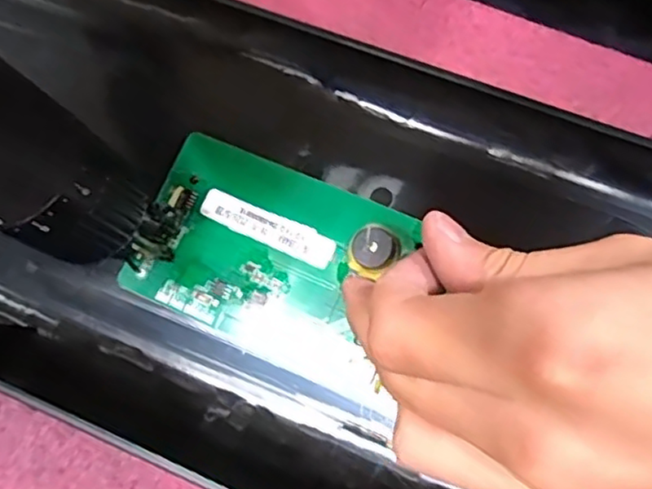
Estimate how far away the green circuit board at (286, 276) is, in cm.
21.8
